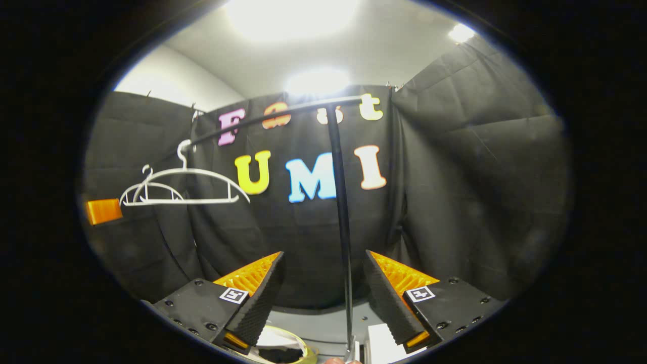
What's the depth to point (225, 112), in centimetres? 106.7 centimetres
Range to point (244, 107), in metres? 1.074 metres
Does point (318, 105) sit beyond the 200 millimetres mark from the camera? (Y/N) Y
